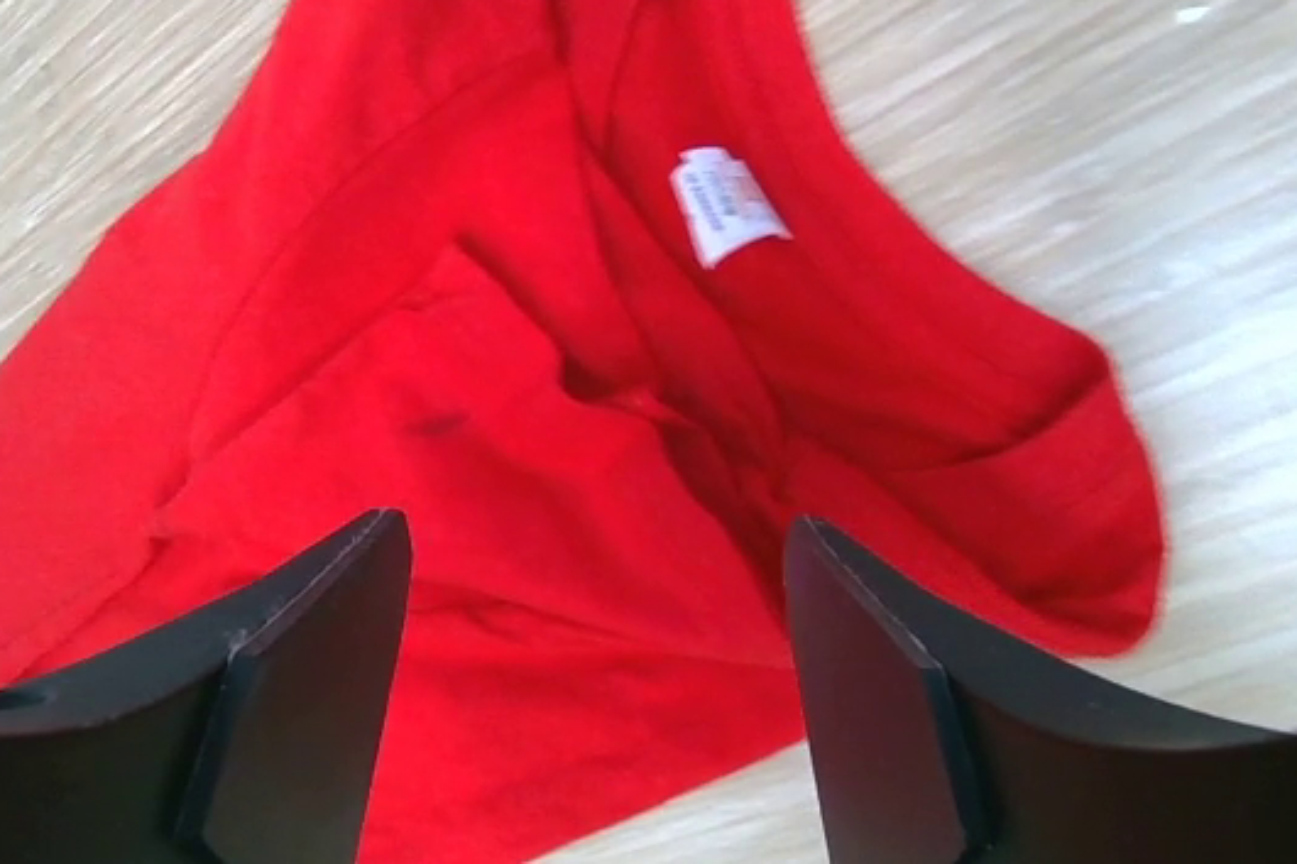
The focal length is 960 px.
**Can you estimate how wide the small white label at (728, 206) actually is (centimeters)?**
approximately 1.9 cm

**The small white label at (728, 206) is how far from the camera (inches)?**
approximately 9.1 in

